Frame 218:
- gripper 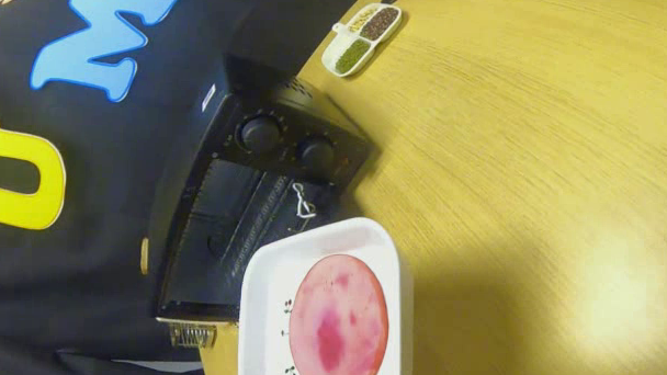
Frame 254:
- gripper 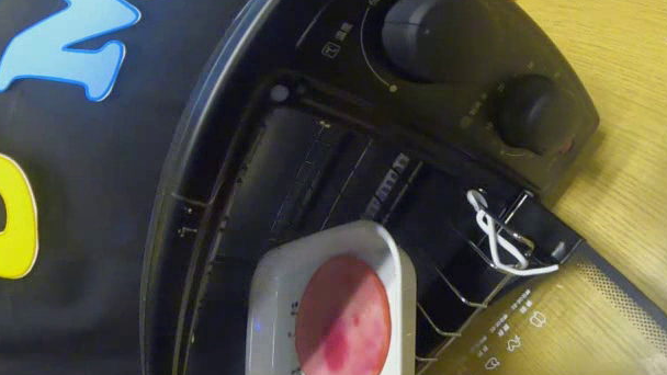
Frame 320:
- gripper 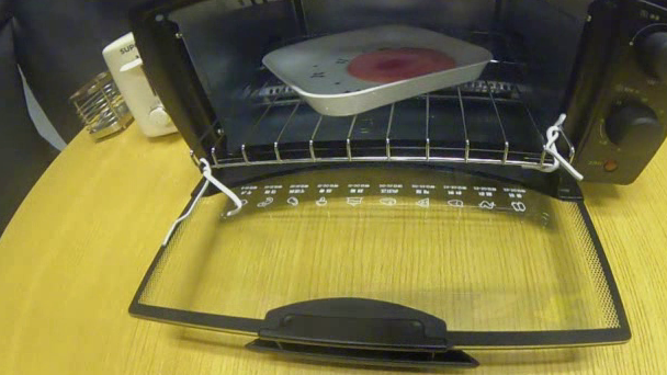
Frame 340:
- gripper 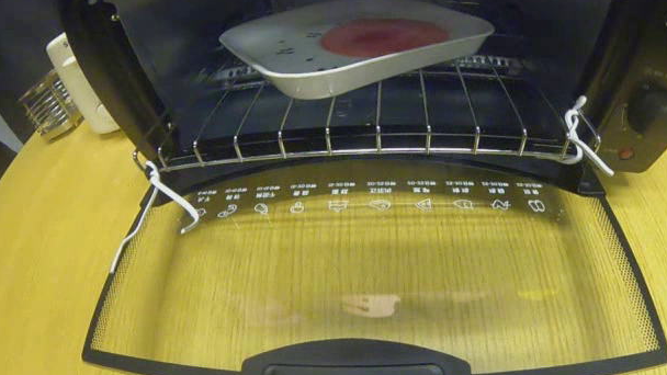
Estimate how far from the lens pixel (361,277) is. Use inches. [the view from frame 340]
6.7
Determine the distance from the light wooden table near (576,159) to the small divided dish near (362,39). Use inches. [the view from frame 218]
17.7
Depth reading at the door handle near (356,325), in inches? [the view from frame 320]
5.5
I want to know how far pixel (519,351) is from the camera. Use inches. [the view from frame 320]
5.7
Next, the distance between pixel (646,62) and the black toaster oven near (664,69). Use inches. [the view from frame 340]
0.5
